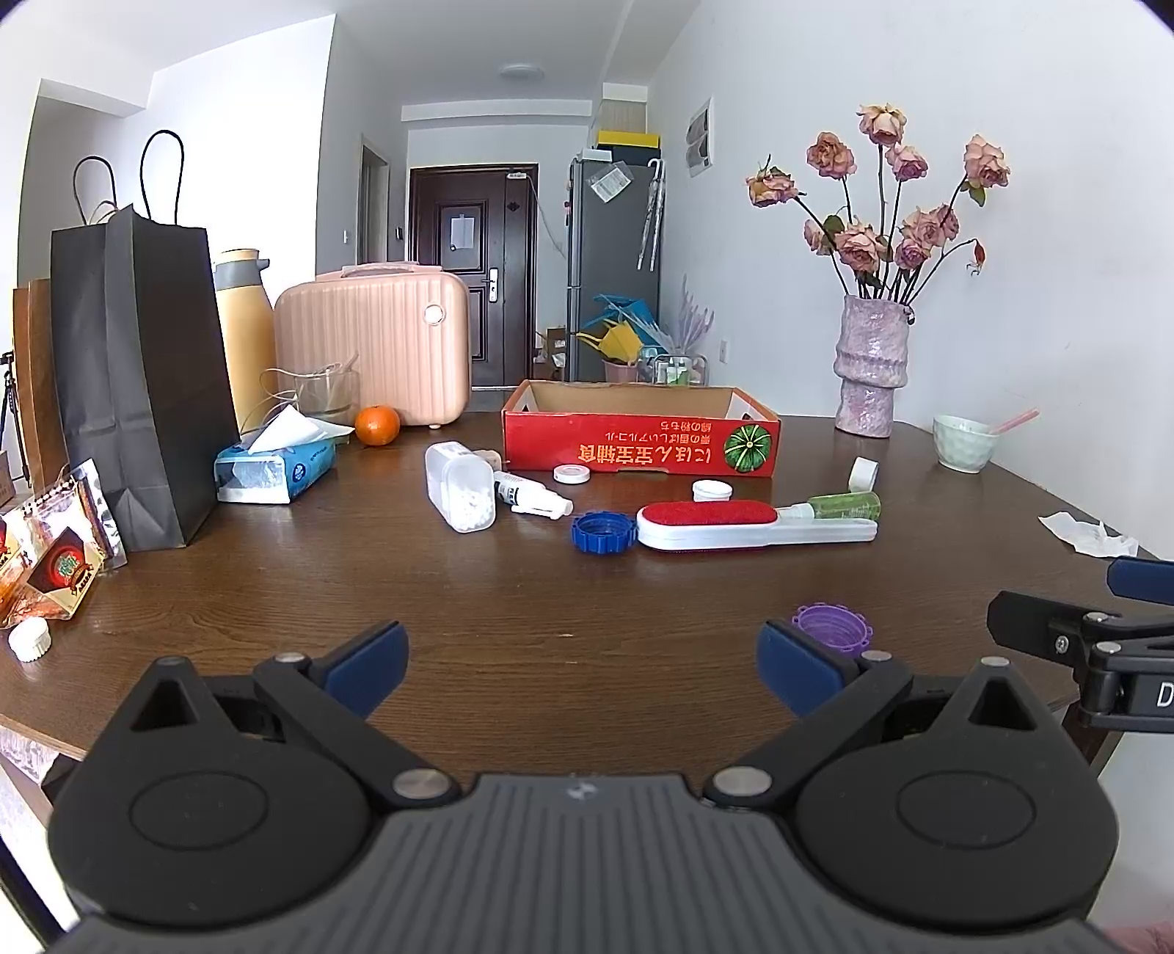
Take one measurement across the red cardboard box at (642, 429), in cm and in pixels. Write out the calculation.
Actual size ~ 32.7 cm
Edge pixels: (501, 425), (781, 433)
Apparent size = sqrt((781 - 501)**2 + (433 - 425)**2) = 280 px
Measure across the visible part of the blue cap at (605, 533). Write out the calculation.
Actual size ~ 5.3 cm
Edge pixels: (570, 533), (635, 533)
Apparent size = 635 - 570 = 65 px
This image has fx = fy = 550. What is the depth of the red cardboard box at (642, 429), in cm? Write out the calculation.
Depth = focal length * actual size / apparent size = 550 * 32.7 / 280 = 64.2 cm
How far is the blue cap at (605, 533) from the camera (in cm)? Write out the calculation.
Depth = focal length * actual size / apparent size = 550 * 5.3 / 65 = 44.8 cm
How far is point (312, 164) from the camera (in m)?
2.32
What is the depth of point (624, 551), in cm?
45.7
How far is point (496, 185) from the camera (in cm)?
441.5
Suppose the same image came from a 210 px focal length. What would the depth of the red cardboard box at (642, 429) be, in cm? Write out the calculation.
Depth = focal length * actual size / apparent size = 210 * 32.7 / 280 = 24.5 cm
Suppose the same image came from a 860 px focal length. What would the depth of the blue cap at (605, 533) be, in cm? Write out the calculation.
Depth = focal length * actual size / apparent size = 860 * 5.3 / 65 = 70.1 cm
